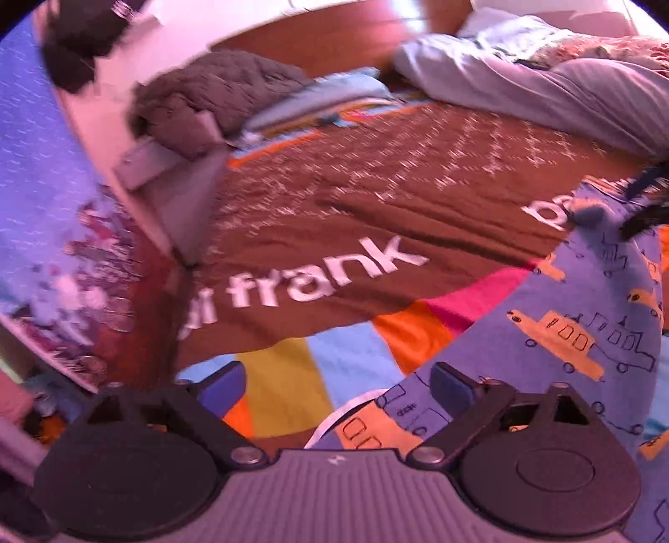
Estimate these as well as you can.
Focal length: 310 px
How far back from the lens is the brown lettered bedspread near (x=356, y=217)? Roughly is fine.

Approximately 41 centimetres

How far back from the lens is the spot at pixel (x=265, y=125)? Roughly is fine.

Approximately 101 centimetres

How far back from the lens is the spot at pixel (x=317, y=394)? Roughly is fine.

Approximately 22 centimetres

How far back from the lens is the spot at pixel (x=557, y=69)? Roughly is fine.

Approximately 48 centimetres

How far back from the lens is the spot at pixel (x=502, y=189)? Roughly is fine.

Approximately 39 centimetres

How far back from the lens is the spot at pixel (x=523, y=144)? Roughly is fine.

Approximately 49 centimetres

